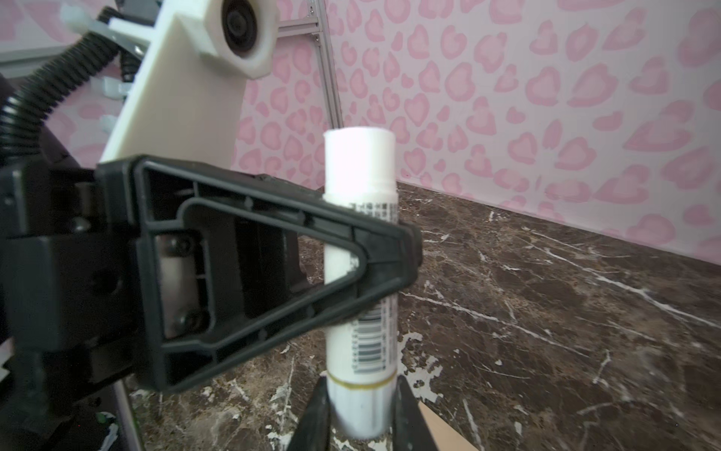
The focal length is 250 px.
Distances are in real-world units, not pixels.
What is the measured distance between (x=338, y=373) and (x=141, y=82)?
0.374 feet

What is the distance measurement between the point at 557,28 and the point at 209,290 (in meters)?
0.62

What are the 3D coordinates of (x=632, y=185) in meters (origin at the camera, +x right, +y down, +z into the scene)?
(0.492, -0.068, 0.453)

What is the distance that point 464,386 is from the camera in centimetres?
31.9

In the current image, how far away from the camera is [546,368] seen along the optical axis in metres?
0.32

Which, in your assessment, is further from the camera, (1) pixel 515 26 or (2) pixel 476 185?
(2) pixel 476 185

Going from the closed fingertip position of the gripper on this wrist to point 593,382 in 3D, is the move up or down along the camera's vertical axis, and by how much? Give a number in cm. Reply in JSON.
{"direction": "down", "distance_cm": 12.6}

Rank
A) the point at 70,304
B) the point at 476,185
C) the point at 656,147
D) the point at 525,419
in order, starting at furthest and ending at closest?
1. the point at 476,185
2. the point at 656,147
3. the point at 525,419
4. the point at 70,304

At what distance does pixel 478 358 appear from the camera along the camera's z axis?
34.2 cm

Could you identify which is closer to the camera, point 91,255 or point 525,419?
point 91,255

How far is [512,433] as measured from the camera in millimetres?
278

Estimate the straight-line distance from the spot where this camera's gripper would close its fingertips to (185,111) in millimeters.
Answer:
116

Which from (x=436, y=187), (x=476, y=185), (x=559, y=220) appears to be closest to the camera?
(x=559, y=220)

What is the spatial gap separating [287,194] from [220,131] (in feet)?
0.24

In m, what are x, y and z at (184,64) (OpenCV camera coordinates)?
(-0.065, -0.057, 0.095)

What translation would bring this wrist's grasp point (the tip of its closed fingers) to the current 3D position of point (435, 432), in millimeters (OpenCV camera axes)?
(89, 169, 193)

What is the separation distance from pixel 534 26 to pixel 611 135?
224 mm

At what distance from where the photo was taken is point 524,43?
0.47 meters

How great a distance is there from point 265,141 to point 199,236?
705mm

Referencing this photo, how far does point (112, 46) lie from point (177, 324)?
115 mm

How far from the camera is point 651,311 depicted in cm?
35.9

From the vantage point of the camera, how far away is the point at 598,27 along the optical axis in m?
0.40

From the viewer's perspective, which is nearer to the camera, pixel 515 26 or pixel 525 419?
pixel 525 419

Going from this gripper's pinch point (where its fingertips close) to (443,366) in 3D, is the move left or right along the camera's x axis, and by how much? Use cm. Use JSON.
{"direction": "right", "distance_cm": 11.6}

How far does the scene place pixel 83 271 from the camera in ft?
0.22

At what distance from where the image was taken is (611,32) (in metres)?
0.39

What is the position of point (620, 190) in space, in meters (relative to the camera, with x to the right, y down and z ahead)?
(0.485, -0.062, 0.466)
